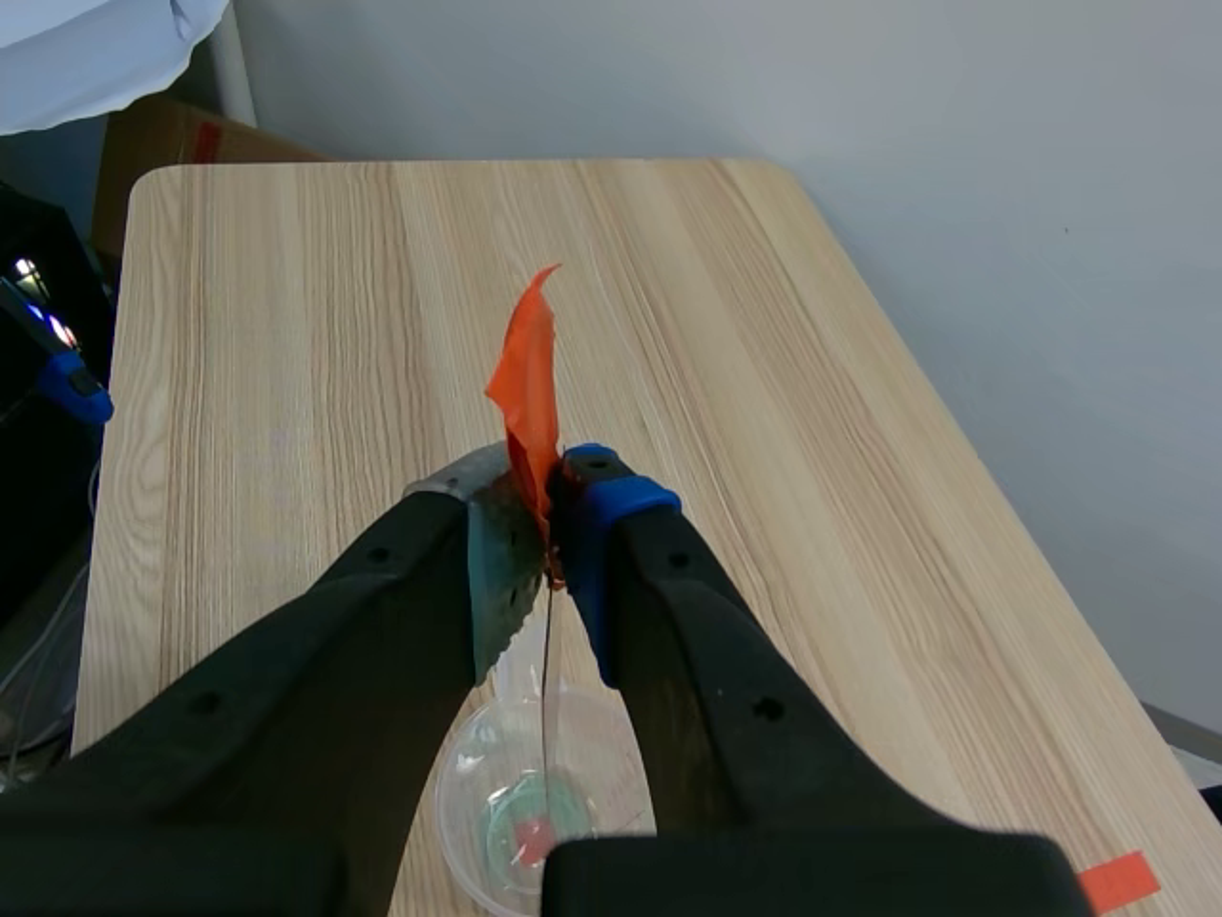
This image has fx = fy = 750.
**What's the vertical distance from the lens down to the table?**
41.3 centimeters

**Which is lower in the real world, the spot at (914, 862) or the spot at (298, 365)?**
The spot at (298, 365)

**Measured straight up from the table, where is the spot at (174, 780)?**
34.9 centimeters

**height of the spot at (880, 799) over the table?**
35.7 centimeters

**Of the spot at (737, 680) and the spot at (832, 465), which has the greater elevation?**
The spot at (737, 680)

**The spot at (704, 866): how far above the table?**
36.5 centimeters

